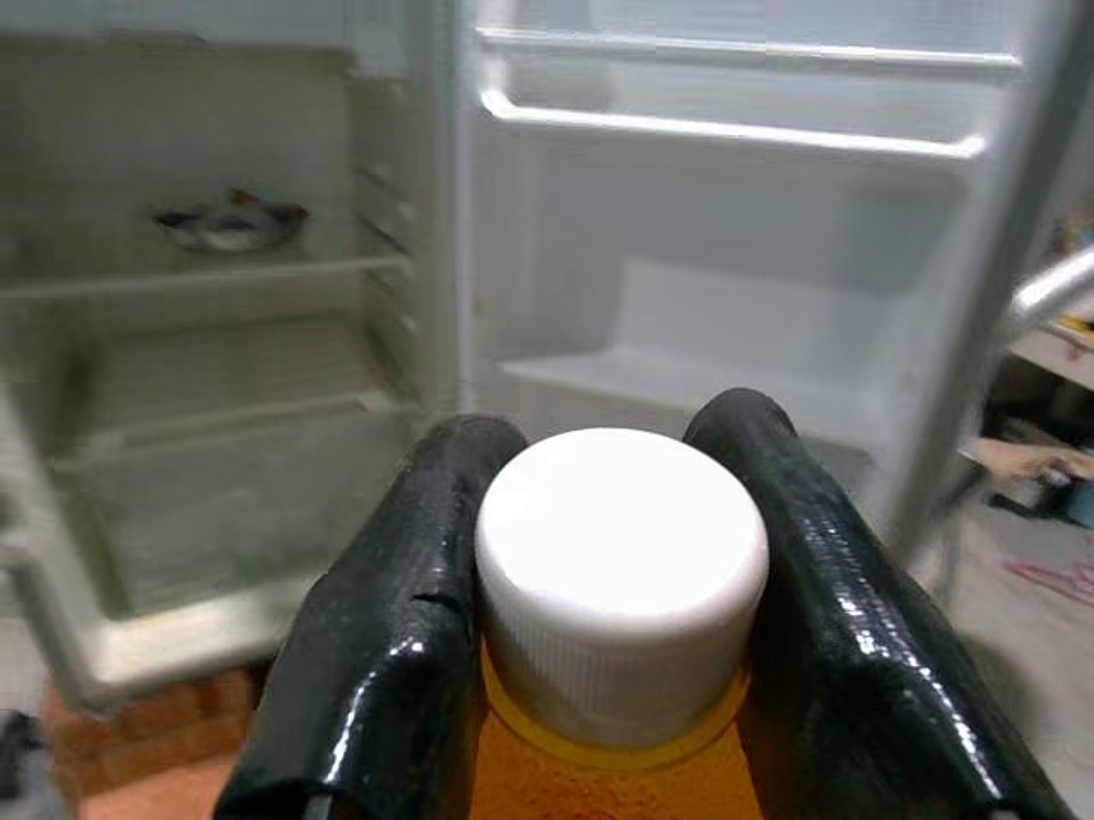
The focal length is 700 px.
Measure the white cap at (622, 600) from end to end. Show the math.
Real size ≈ 3.2 cm
Edge pixels: (622, 429), (622, 745)
Size in the image = 745 − 429 = 316 px
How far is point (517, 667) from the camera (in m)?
0.066
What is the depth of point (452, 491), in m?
0.072
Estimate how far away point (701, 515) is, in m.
0.067
